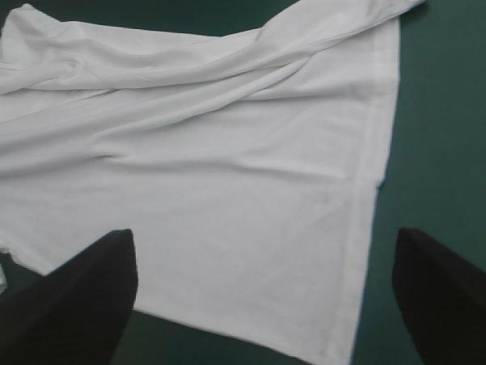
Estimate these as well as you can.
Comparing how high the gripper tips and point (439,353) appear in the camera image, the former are higher.
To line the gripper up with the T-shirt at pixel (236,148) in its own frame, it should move 1.0 inches left and 3.1 inches down.
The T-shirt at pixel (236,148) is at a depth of 17.2 inches.
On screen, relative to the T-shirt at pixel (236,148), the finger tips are lower.
